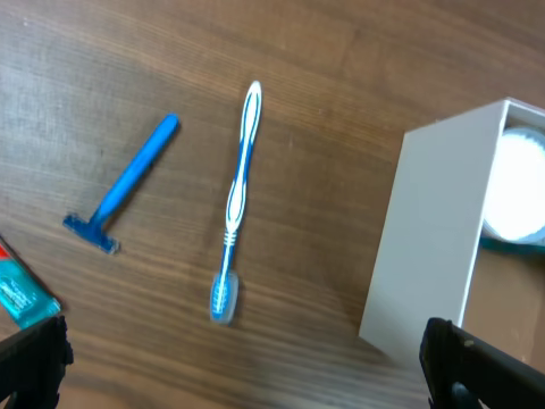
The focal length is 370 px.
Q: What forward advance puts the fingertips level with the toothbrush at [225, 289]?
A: 14.7 cm
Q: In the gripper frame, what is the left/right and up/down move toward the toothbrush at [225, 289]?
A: left 1.5 cm and down 10.3 cm
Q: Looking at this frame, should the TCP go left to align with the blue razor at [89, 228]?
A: yes
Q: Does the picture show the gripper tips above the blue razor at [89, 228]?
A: no
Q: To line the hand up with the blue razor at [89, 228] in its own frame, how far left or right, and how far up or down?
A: left 11.2 cm and down 5.8 cm
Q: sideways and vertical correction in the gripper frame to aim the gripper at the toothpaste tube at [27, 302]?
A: left 15.2 cm and down 10.1 cm
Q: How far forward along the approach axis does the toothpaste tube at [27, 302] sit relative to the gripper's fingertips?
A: 12.9 cm
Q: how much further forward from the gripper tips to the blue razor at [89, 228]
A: 15.7 cm
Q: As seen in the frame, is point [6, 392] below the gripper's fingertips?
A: yes
